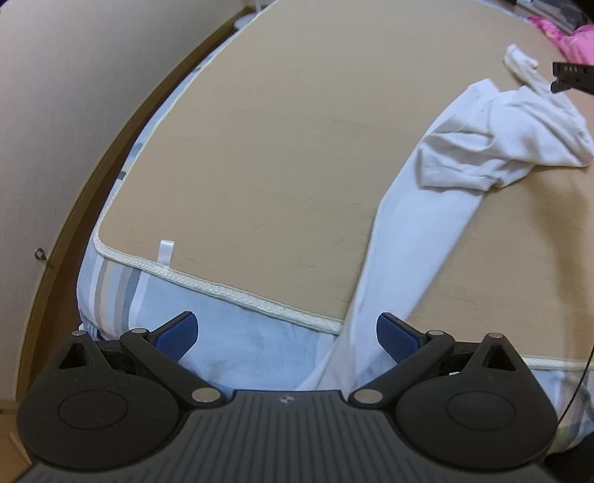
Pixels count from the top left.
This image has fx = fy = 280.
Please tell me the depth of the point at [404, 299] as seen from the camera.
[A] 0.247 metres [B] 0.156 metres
A
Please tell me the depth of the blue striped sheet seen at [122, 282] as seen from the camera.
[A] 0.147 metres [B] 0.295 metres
B
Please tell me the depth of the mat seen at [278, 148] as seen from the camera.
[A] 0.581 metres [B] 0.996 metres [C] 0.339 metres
C
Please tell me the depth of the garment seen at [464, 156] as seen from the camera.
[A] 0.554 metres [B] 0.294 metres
B
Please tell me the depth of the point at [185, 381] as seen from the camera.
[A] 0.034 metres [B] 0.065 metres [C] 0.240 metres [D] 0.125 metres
B
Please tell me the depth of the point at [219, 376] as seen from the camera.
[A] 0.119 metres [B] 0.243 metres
B
